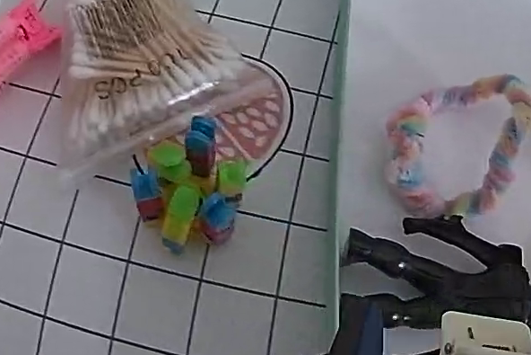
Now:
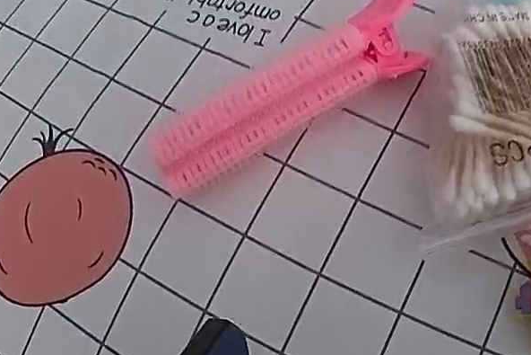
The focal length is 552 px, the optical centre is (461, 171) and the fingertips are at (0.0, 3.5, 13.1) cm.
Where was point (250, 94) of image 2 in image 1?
out of view
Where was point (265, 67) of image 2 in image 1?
out of view
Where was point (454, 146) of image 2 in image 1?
[76, 92]
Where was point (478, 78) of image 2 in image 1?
[88, 32]
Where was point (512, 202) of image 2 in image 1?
[121, 128]
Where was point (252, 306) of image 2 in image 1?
out of view
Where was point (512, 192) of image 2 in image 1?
[120, 120]
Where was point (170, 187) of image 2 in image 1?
out of view
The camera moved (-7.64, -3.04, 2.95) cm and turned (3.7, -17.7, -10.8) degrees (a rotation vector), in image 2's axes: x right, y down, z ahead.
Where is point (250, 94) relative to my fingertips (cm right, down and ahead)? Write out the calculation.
In image 1: out of view, so can't triangulate
Estimated depth ~ 16.8 cm
Right of the camera ~ -6.8 cm
Down from the camera ~ -2.5 cm
From the fingertips = (right, down, depth) - fingertips = (-6.8, -2.5, 16.8) - (0.0, 3.5, 13.1) = (-6.8, -6.0, 3.7) cm
Between the fingers? no
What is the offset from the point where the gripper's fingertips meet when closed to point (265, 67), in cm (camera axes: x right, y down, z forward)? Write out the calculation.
In image 1: out of view, so can't triangulate
Estimated depth ~ 17.3 cm
Right of the camera ~ -6.5 cm
Down from the camera ~ -3.5 cm
From the fingertips = (right, down, depth) - fingertips = (-6.5, -3.5, 17.3) - (0.0, 3.5, 13.1) = (-6.5, -7.0, 4.2) cm
Between the fingers? no
